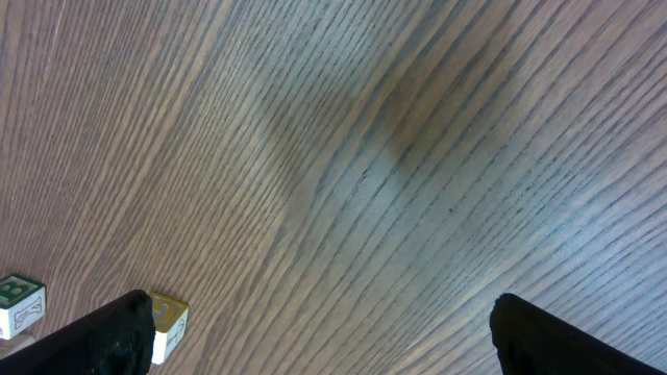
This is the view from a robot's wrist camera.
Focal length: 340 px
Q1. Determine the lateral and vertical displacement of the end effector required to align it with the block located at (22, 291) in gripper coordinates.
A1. Aligning the claw with the block located at (22, 291) in the gripper's own frame takes 9.4 inches to the left and 4.3 inches down.

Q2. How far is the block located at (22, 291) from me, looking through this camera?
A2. The distance from the camera to the block located at (22, 291) is 10.2 inches.

